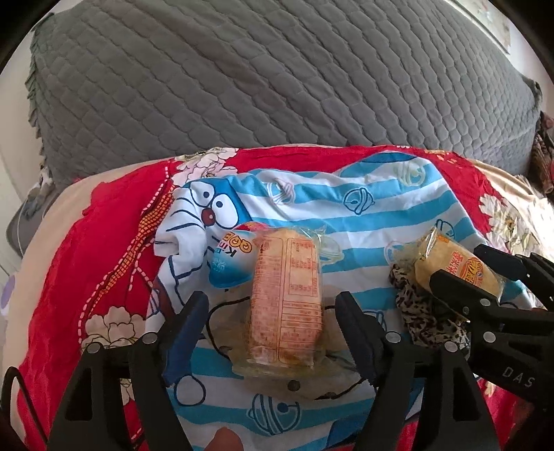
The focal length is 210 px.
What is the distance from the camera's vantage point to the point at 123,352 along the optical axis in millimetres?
62

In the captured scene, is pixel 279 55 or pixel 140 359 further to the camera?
pixel 279 55

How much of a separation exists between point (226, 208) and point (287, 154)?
171 mm

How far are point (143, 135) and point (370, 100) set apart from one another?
1.595 ft

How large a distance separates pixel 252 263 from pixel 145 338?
0.093m

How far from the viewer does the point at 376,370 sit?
61 mm

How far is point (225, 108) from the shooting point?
0.350 meters

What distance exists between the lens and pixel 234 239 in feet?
0.526

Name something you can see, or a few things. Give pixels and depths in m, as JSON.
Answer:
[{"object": "orange printed snack pack", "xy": [285, 298], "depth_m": 0.108}, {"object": "blue-striped cartoon cloth", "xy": [346, 222], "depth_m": 0.221}, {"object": "blue-and-white packet", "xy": [228, 263], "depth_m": 0.153}, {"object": "grey quilted cushion", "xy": [277, 79], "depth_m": 0.321}]

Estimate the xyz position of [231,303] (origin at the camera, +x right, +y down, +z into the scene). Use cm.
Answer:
(-2.9, 4.4, 13.7)

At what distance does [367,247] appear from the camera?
20.2 centimetres

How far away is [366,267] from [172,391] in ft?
0.636

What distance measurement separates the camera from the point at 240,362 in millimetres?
110

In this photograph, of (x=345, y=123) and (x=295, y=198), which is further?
(x=345, y=123)

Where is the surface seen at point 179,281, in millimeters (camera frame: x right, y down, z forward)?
(-69, 31, 143)

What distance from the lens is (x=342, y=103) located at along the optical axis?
1.181 feet

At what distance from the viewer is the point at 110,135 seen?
1.069 feet

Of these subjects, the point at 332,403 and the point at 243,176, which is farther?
the point at 243,176
